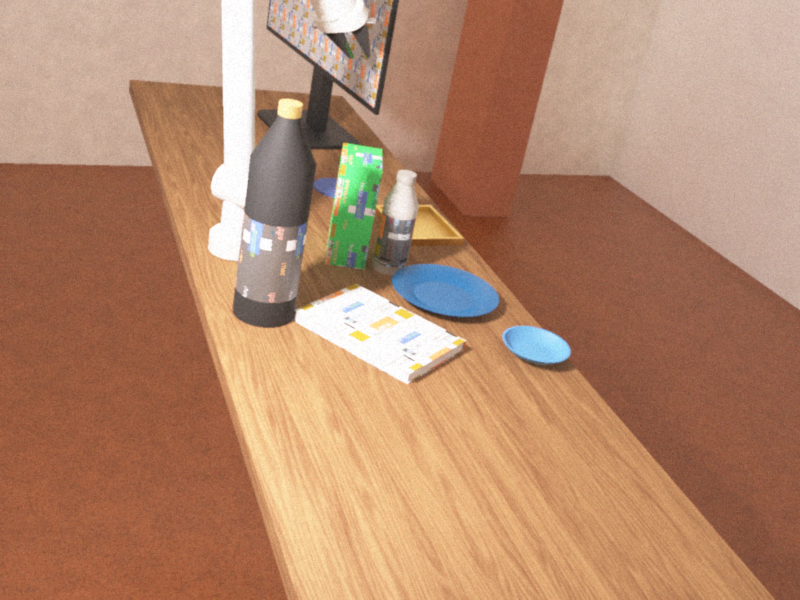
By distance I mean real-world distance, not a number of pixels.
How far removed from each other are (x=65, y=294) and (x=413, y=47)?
1.958 m

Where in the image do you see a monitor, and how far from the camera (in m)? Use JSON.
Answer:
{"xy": [333, 66], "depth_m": 1.978}

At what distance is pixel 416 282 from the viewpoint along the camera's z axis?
155.3cm

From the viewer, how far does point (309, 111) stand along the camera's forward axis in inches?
83.48

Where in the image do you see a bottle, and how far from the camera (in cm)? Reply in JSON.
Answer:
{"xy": [396, 225], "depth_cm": 153.1}

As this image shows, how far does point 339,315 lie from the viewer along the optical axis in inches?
54.74

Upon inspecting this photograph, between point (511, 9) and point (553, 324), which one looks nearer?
point (553, 324)

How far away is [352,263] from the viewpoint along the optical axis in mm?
1566

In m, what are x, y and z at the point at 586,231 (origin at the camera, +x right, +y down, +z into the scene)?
(0.817, -0.300, 4.262)

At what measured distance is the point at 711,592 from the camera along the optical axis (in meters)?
1.039

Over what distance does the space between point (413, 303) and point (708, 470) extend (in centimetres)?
165.6

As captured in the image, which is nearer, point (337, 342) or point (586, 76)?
point (337, 342)

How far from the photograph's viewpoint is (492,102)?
3930 millimetres

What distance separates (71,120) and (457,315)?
281.3cm

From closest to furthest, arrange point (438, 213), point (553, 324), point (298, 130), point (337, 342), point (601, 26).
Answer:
point (298, 130) → point (337, 342) → point (438, 213) → point (553, 324) → point (601, 26)

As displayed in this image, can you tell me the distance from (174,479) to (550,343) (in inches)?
48.50

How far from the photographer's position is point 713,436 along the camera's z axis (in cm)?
295.8

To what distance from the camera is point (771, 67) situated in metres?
4.013

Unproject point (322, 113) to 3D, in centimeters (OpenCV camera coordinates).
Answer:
(-16.6, -40.0, 208.8)
